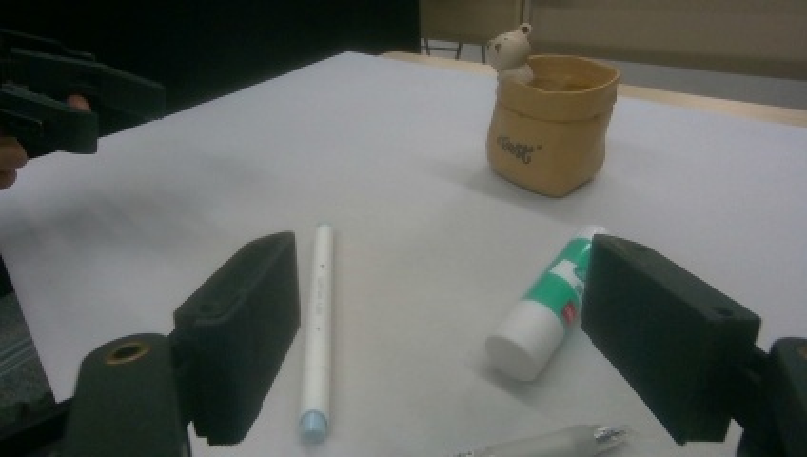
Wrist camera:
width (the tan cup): 2.9 in
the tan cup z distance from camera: 10.3 in
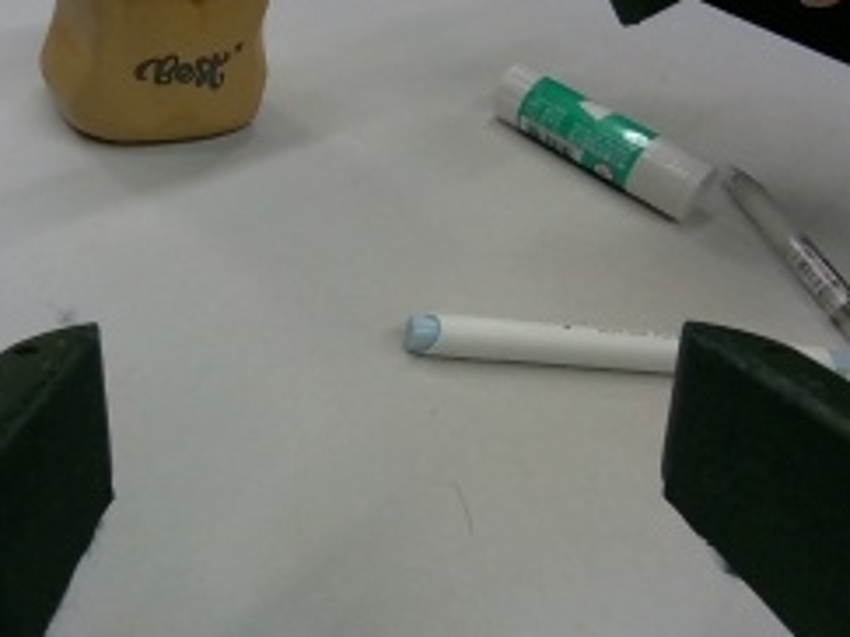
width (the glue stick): 0.9 in
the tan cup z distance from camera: 10.1 in
